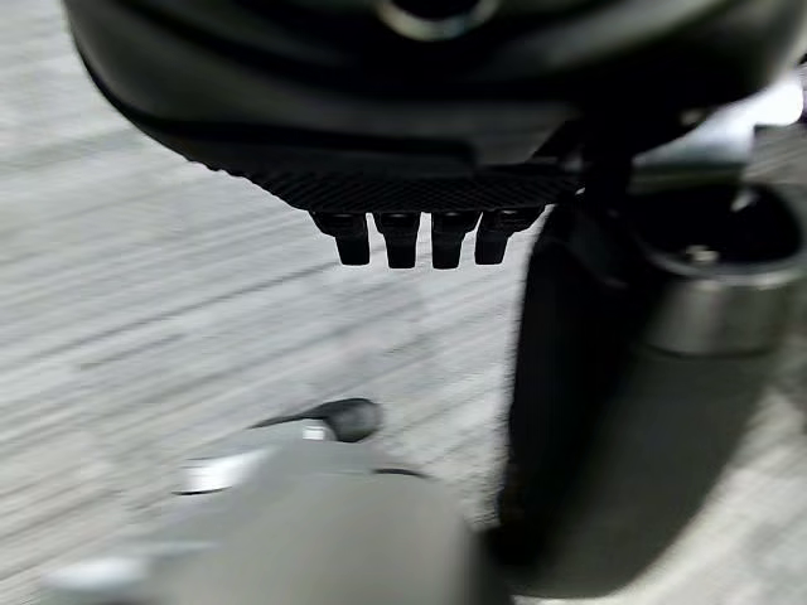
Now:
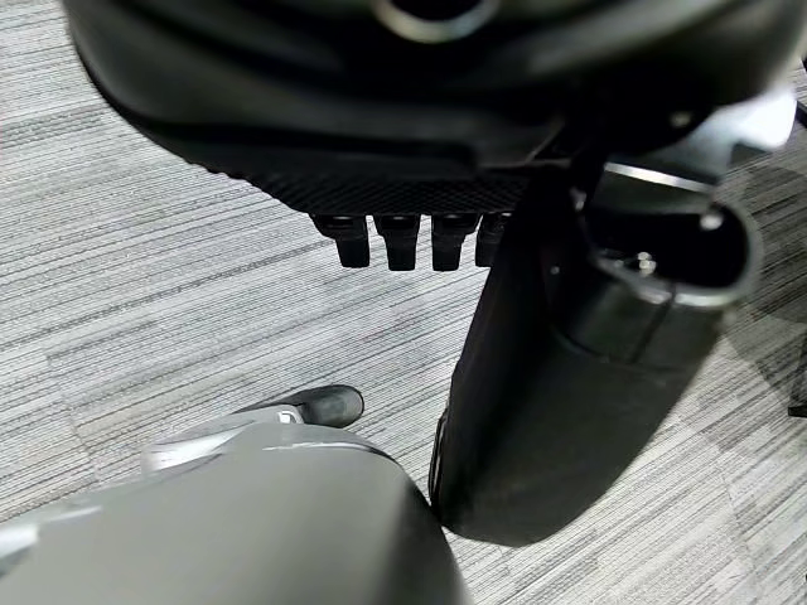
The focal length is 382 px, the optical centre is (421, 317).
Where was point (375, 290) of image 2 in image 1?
[393, 305]
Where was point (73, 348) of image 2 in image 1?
[105, 359]
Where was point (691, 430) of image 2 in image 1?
hidden
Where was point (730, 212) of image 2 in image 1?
on the gripper
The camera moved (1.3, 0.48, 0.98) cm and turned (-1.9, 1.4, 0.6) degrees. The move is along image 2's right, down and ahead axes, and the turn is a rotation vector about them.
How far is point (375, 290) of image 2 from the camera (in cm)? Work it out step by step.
In image 1: (393, 305)
Lens distortion: small
Without the rotation = (393, 305) rotated by (1.9, -1.4, -0.6) degrees = (383, 293)
Shift in x = 383 - 375 = 8 px, too small to triangulate
Depth by eye ~ 62.8 cm
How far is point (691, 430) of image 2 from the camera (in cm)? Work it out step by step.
In image 1: hidden, so can't triangulate
Depth by eye ~ 74.0 cm
